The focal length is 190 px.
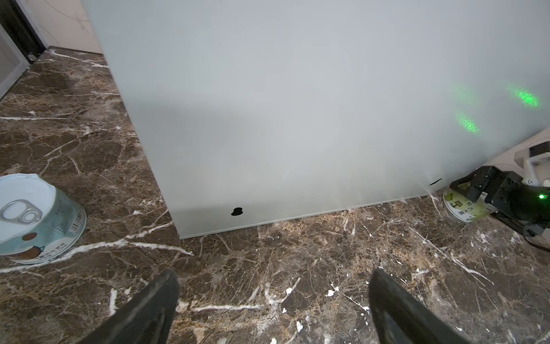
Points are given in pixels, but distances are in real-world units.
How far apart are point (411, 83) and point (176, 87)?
15.4 cm

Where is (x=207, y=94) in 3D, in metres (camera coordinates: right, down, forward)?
(-0.035, -0.039, 0.104)

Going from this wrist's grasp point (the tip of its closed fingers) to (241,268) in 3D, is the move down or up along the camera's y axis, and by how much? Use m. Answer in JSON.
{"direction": "down", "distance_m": 0.075}

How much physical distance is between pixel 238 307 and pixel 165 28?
0.273m

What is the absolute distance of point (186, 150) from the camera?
13.4cm

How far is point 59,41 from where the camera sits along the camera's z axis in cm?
42.3

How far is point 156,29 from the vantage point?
0.076 meters

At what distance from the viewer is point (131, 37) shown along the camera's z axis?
0.077 meters

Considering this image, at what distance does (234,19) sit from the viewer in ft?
0.263

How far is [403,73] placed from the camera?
0.127 meters

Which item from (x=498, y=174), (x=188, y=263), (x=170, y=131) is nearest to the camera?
(x=170, y=131)

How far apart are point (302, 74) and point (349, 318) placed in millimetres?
305

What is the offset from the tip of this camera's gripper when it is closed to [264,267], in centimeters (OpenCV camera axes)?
(-1.1, 7.8, 18.4)

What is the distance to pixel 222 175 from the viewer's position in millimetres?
169

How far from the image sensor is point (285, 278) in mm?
277

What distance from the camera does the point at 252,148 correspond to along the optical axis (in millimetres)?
150

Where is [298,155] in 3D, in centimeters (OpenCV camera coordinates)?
(2.4, -1.4, 17.4)

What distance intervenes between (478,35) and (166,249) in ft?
1.154

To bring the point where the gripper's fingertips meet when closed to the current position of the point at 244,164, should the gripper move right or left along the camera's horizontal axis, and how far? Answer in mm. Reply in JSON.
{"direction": "left", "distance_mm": 23}

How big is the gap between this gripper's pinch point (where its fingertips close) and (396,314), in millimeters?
53

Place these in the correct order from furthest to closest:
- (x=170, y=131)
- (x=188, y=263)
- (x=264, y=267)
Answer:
(x=264, y=267)
(x=188, y=263)
(x=170, y=131)

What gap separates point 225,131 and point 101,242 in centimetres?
24.6

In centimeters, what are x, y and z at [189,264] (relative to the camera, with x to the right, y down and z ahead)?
(-11.1, 11.5, 25.7)

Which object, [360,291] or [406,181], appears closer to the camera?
[360,291]

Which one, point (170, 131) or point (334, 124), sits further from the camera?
point (334, 124)

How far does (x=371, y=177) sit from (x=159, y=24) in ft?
0.879
